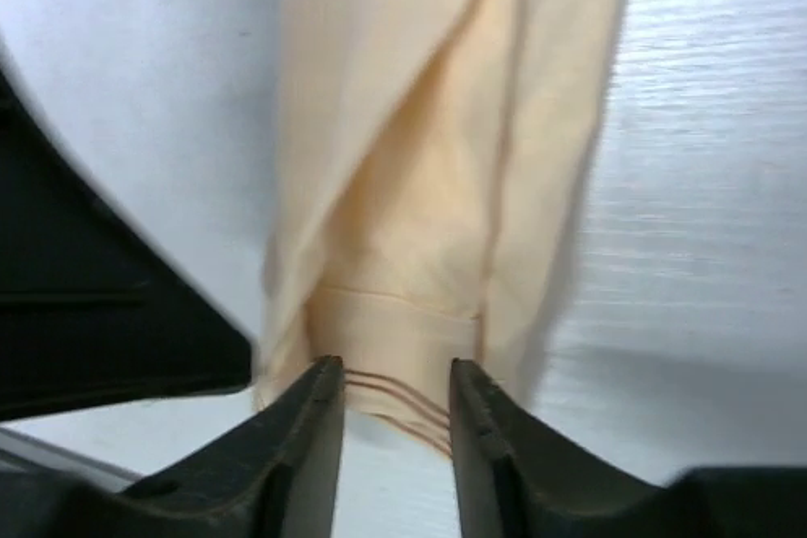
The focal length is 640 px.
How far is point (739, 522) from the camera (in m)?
0.033
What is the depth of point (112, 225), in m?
0.141
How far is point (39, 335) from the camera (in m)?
0.132
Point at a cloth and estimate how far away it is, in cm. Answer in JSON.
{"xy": [450, 23], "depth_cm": 15.9}
